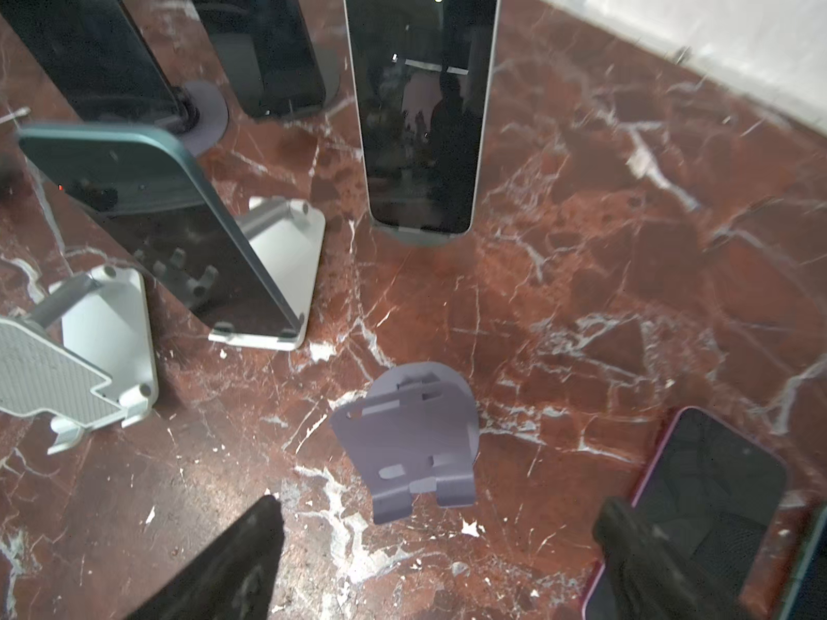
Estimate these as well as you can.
Q: Measure the gap from the fingertips to the black phone @ (423, 46).
A: 10 cm
B: 19 cm
A: B
